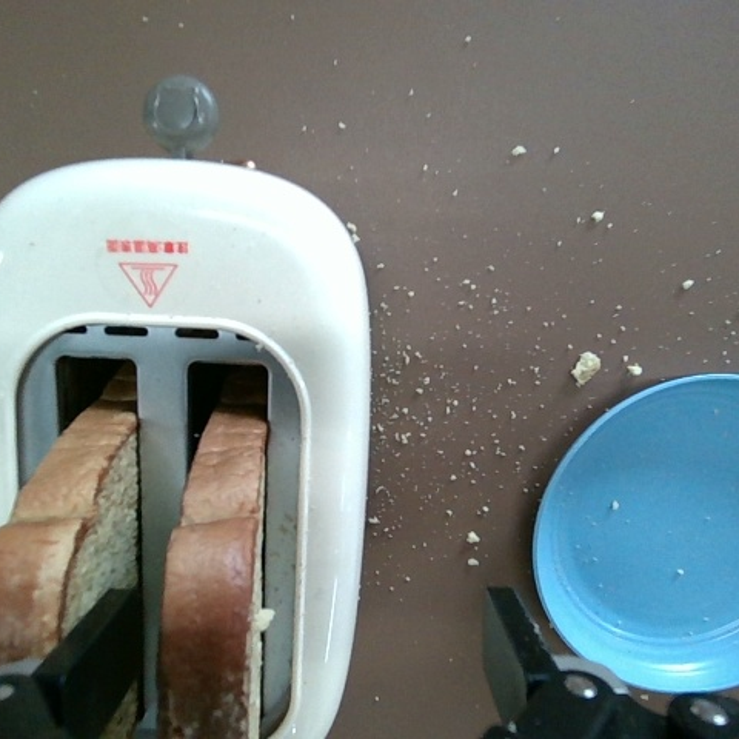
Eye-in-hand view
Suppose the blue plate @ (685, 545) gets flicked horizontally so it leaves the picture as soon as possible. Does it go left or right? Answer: right
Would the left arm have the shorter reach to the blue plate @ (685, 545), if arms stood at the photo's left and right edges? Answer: no
